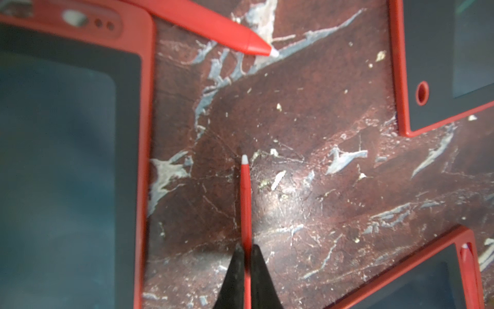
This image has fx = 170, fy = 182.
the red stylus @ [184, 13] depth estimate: 6.7 cm
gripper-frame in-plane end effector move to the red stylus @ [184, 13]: left by 2.4 cm and up by 10.3 cm
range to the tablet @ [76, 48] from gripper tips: 11.2 cm
